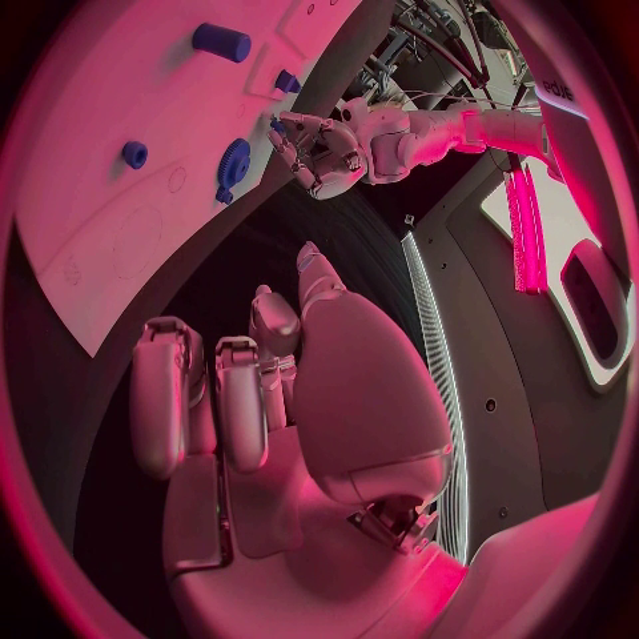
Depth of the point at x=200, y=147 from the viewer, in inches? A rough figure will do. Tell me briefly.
The z-distance from the camera to the point at x=200, y=147 is 5 in.
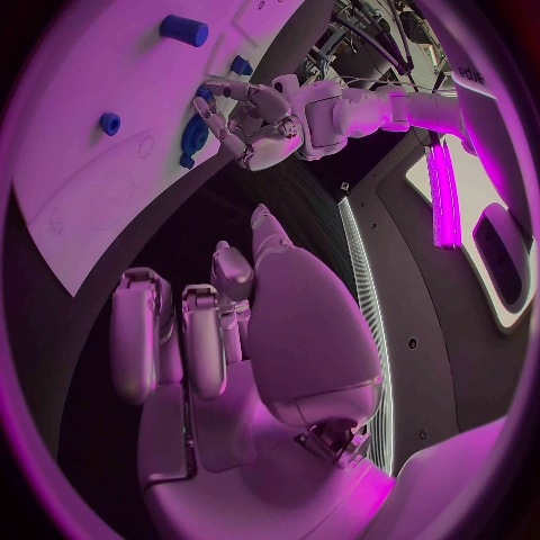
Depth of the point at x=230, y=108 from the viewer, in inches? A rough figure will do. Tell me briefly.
The z-distance from the camera to the point at x=230, y=108 is 10 in.
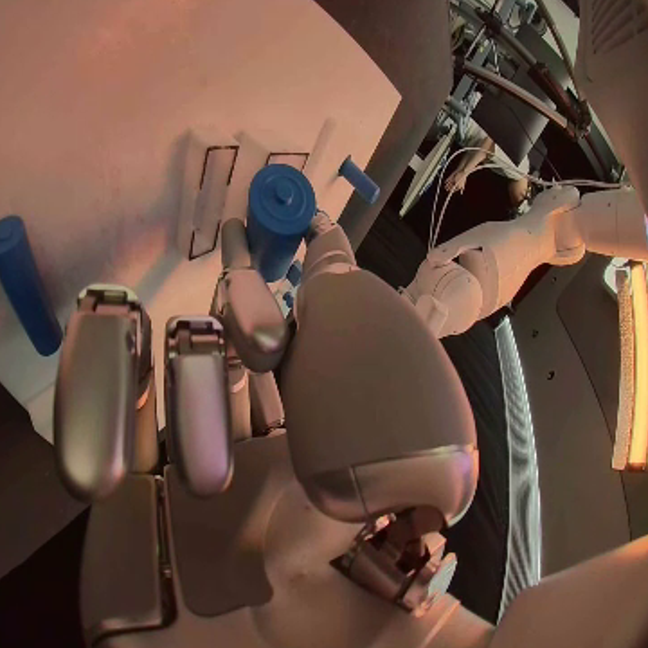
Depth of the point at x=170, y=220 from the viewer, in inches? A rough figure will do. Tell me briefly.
The z-distance from the camera to the point at x=170, y=220 is 4 in.
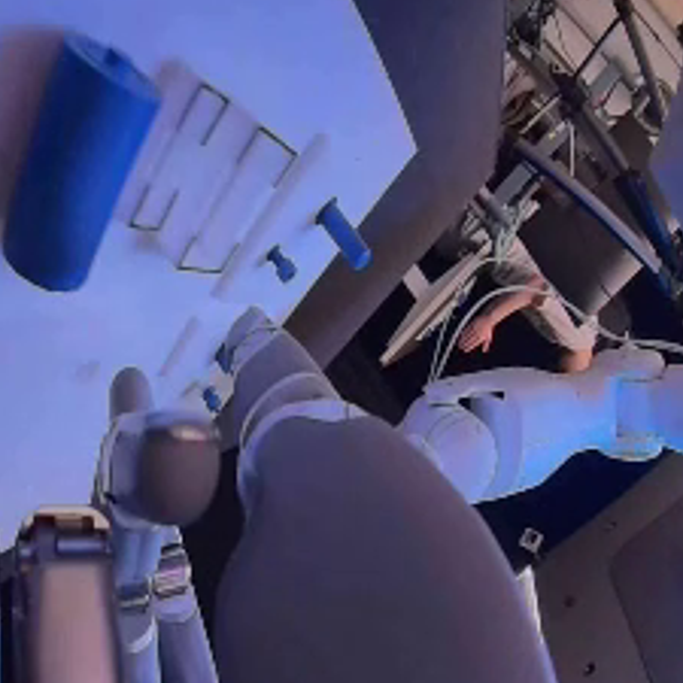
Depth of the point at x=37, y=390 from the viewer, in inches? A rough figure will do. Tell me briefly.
The z-distance from the camera to the point at x=37, y=390 is 7 in.
